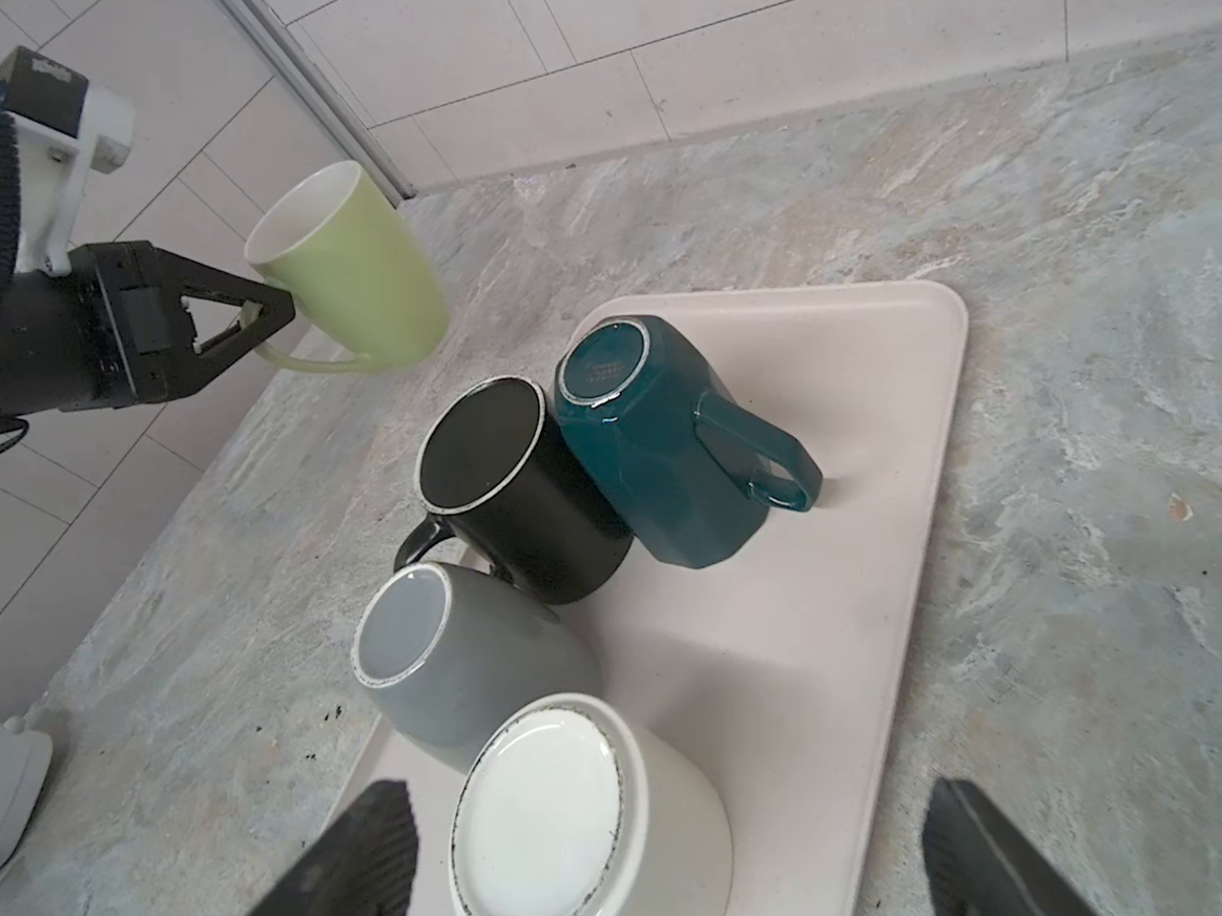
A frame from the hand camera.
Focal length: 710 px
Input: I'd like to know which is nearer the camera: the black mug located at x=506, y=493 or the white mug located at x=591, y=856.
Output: white mug
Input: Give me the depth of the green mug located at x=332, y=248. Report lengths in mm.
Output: 406
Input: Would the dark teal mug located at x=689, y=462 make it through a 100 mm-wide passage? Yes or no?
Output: yes
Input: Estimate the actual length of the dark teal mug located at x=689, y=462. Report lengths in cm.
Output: 12.8
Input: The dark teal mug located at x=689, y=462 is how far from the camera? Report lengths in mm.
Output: 328
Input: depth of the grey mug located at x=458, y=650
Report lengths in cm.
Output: 29.4
